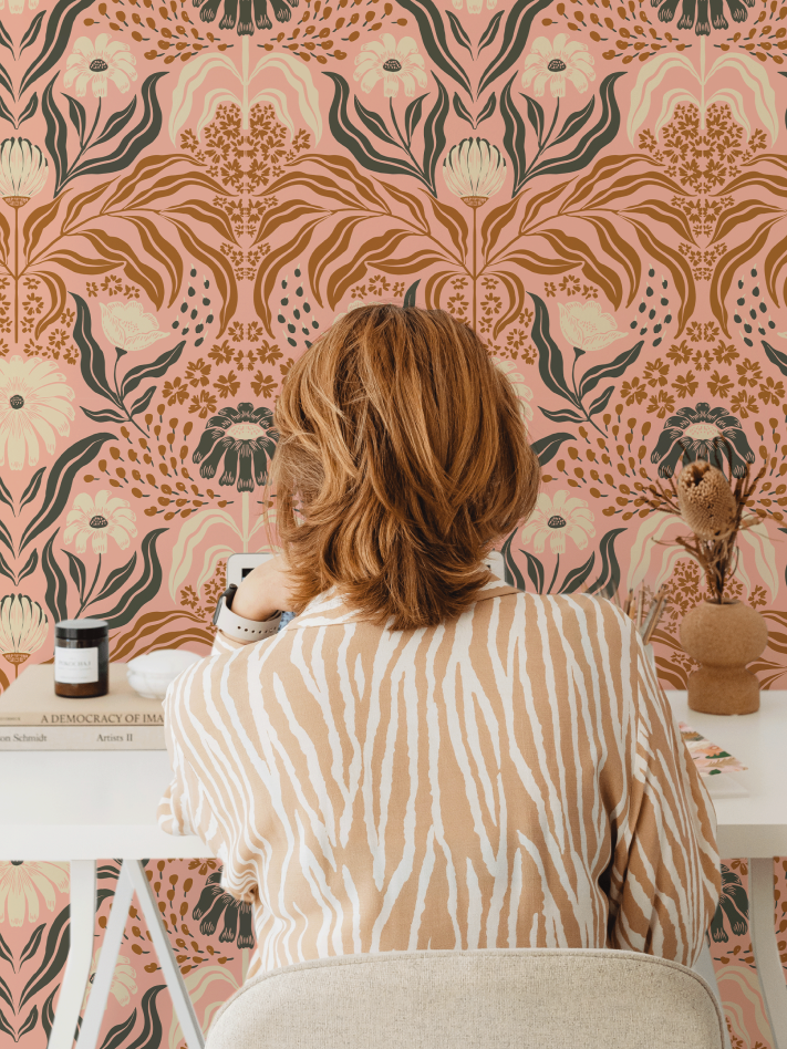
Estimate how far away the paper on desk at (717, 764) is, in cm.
157.3
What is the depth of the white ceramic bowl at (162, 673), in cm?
175.4
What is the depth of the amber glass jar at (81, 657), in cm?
177.5
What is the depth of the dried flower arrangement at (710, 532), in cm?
183.9
